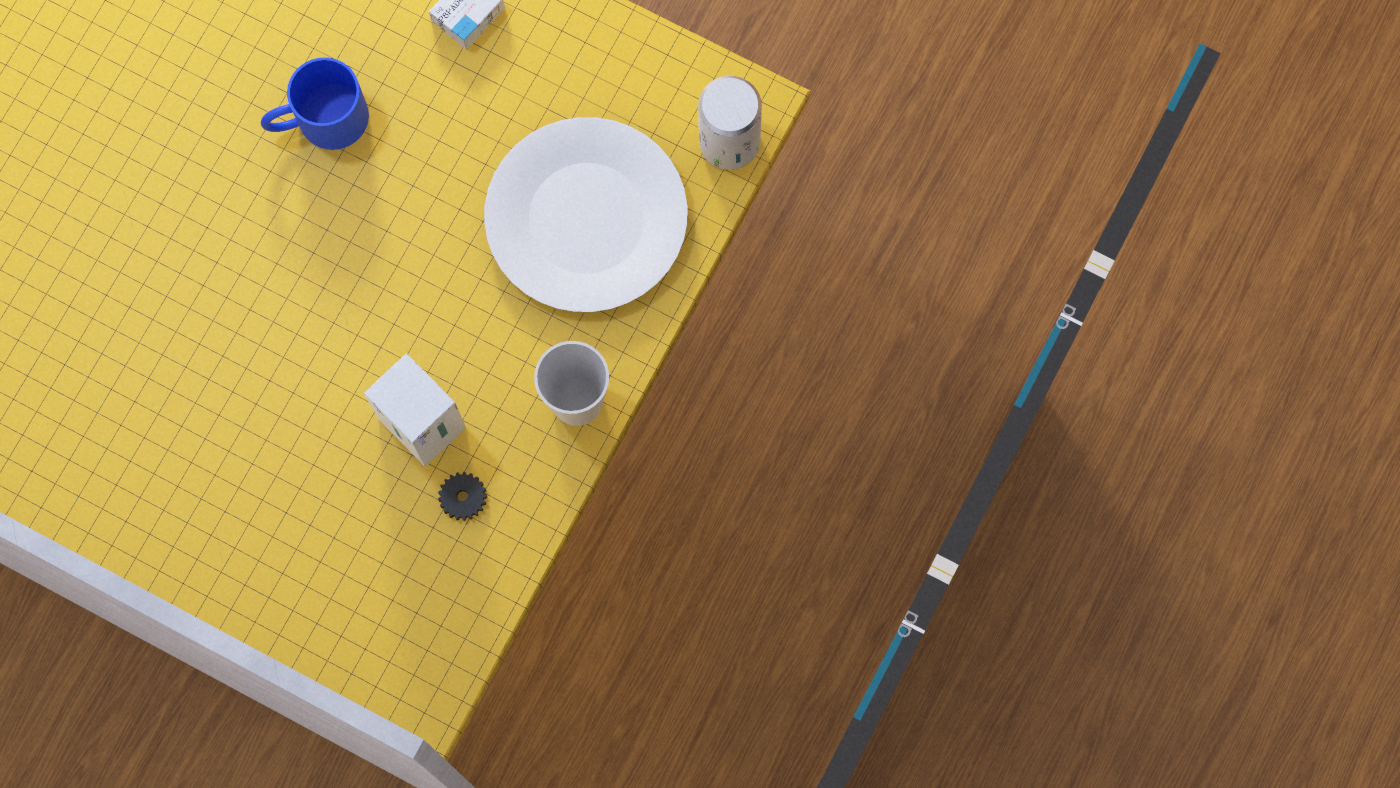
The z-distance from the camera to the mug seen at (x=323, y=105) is 2.9 meters.
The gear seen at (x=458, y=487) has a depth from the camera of 2.8 meters.
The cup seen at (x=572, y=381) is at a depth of 2.8 meters.
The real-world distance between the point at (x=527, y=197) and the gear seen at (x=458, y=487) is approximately 0.3 meters.
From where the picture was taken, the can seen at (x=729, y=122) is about 2.8 meters away.
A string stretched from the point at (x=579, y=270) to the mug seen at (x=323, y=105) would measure 0.3 meters.
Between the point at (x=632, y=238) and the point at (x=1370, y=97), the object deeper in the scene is the point at (x=1370, y=97).
